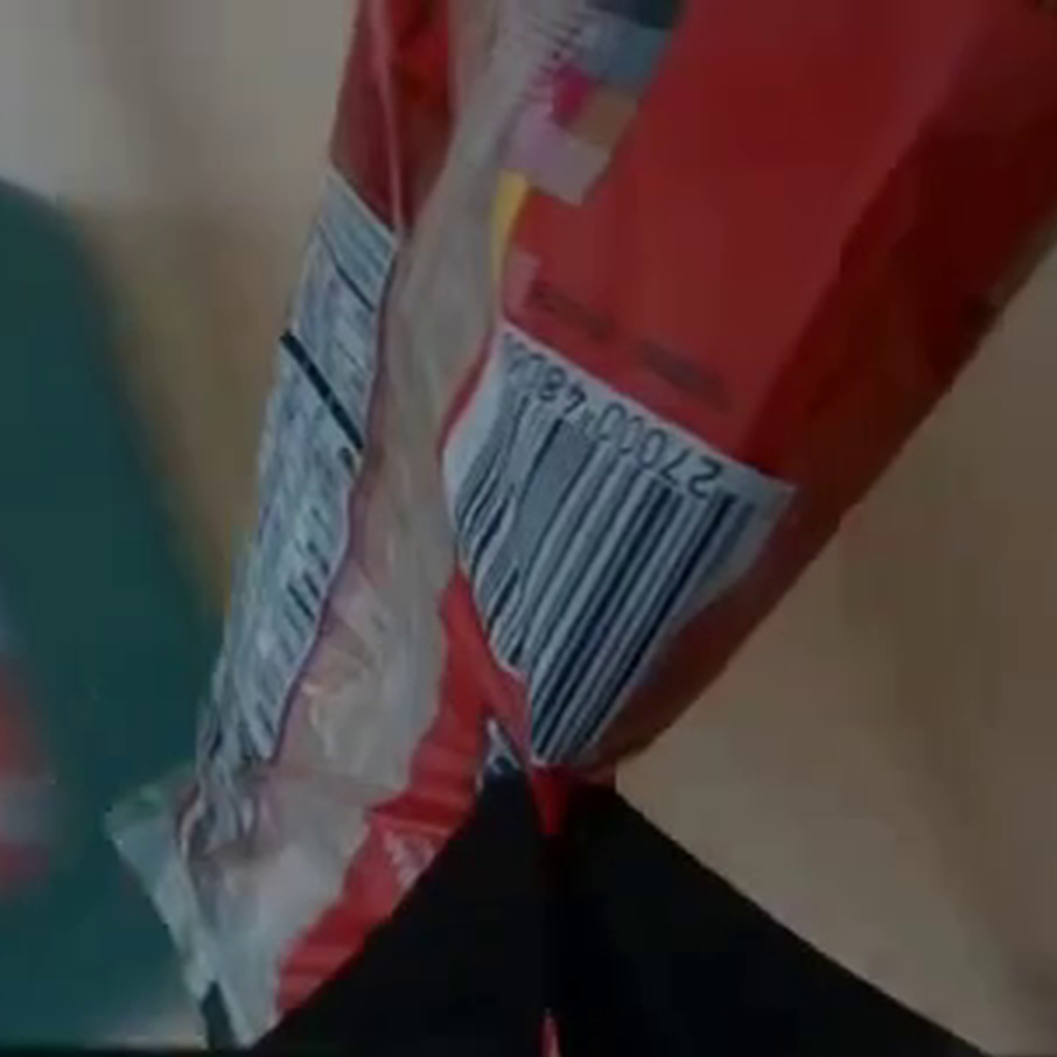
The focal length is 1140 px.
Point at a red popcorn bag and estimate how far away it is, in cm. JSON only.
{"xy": [701, 243], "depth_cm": 8.4}
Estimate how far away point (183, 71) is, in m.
0.290
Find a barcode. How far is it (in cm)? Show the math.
Location: (614, 519)
Endpoints: (501, 659), (646, 411)
Size in pixels = √((646 − 501)² + (659 − 411)²) = 287 px
Physical size ≈ 2.5 cm
Distance = focal length × physical size ÷ size in pixels = 1140 × 2.5 ÷ 287 = 9.9 cm
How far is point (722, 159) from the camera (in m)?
0.083
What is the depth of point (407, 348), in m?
0.127
